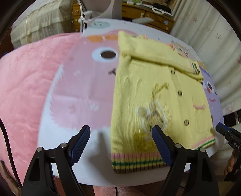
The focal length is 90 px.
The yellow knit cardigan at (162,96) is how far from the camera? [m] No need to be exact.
0.19
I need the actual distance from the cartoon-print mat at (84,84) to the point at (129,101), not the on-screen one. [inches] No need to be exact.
4
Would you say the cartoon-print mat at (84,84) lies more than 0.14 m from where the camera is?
yes
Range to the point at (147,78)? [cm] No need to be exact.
20
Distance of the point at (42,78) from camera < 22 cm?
no
